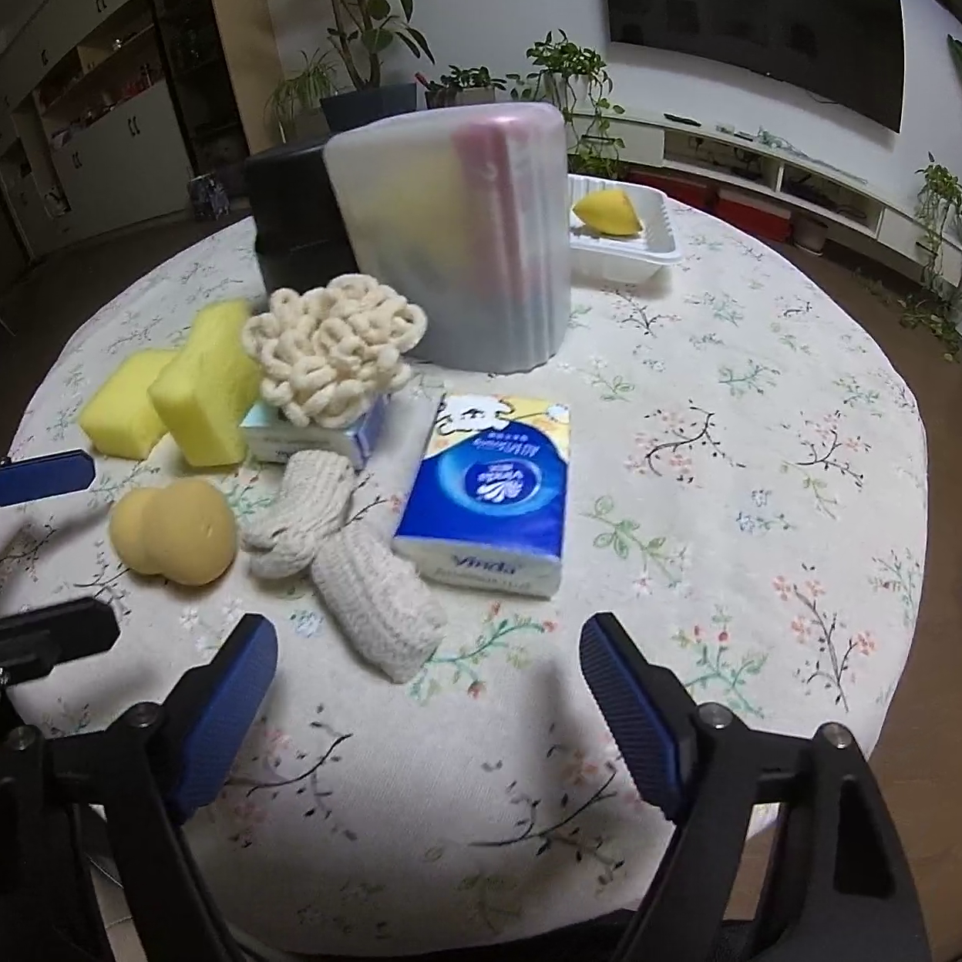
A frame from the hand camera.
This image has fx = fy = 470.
The physical width of the small tissue pack at <486, 504> comes out to 5 centimetres.
Of the small tissue pack at <486, 504> and the white tray, the camera is closer to the small tissue pack.
From the viewpoint of this photo, the black container at <345, 111> is 146 centimetres away.
